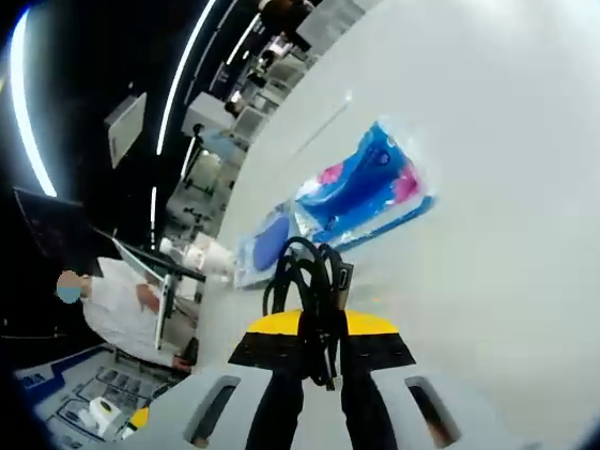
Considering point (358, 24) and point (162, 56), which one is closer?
point (358, 24)

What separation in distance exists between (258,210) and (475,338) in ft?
1.573

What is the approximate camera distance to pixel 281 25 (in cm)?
167.0

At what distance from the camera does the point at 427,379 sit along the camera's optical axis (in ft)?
0.169

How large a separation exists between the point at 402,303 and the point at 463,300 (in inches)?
1.76

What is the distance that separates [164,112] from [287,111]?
473.8 centimetres

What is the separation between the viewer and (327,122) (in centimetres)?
36.9

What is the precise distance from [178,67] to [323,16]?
12.616 ft

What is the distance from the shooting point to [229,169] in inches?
179.24

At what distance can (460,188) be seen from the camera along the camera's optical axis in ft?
0.410

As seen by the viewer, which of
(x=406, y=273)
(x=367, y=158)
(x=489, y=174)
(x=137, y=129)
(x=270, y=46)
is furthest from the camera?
(x=137, y=129)

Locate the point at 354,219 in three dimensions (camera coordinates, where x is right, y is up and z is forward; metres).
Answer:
(0.051, 0.005, 0.208)

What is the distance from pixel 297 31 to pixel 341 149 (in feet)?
4.621

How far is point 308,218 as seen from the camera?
0.241 metres

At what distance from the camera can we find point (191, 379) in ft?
0.180

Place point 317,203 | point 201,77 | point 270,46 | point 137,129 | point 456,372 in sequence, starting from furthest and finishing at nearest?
point 201,77 > point 137,129 > point 270,46 > point 317,203 > point 456,372

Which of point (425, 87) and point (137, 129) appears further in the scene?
point (137, 129)

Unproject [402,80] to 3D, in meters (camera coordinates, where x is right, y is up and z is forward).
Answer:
(0.127, 0.181, 0.221)

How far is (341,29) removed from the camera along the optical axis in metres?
0.982

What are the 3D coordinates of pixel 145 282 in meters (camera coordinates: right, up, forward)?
(-0.546, -0.212, 0.646)

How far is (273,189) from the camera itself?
47.6 cm

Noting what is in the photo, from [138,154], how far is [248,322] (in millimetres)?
5020

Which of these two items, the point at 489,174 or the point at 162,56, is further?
the point at 162,56
